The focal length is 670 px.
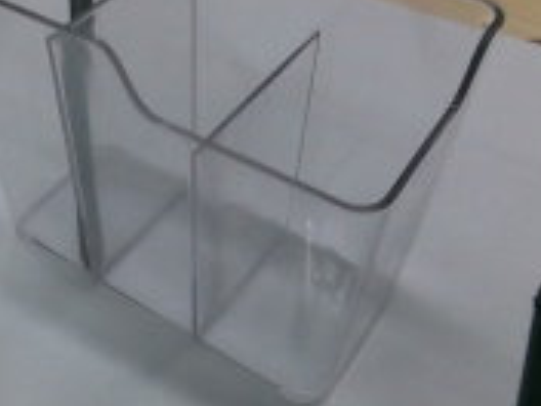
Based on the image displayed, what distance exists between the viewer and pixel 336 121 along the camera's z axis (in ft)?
0.653

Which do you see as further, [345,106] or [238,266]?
[345,106]

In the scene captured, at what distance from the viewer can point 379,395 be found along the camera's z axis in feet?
0.664

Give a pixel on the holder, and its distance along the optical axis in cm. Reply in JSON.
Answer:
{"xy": [222, 155], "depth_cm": 14.5}

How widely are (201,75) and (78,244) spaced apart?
67mm

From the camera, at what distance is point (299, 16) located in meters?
0.188

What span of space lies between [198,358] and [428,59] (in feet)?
0.349

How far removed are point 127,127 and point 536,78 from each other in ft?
0.707

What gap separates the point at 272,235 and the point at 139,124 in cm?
4.0

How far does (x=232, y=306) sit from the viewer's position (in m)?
0.182

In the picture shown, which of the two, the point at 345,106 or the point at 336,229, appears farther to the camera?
the point at 345,106

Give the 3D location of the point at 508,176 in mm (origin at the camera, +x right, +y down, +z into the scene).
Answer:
(87, -9, 270)

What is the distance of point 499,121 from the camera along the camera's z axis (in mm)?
292

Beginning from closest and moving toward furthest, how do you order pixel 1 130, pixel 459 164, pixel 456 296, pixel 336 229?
pixel 336 229 < pixel 1 130 < pixel 456 296 < pixel 459 164

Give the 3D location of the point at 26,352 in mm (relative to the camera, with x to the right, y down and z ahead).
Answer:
(-77, 47, 200)

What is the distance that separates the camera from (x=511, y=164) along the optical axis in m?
0.275

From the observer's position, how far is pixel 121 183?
17.3cm

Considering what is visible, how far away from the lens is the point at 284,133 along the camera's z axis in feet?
0.624
